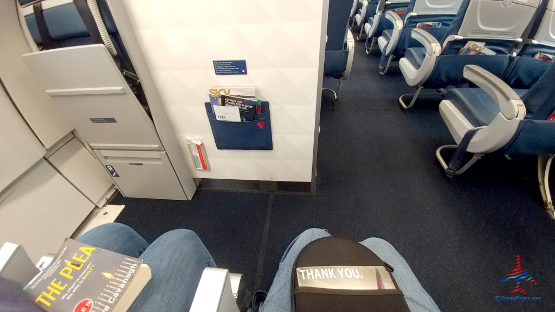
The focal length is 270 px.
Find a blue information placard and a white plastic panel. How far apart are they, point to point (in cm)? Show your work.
Blue information placard: pixel (230, 67), depth: about 107.9 cm
White plastic panel: pixel (95, 96), depth: about 108.7 cm
Difference in the image plane: about 55.6 cm
Depth difference = 108.7 - 107.9 = 0.8 cm
Straight-line distance = sqrt(difference in the image plane^2 + depth difference^2) = sqrt(55.6^2 + 0.8^2) = 55.6 cm
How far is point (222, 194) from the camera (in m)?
1.584
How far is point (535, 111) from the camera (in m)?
1.166
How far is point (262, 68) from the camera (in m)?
1.073
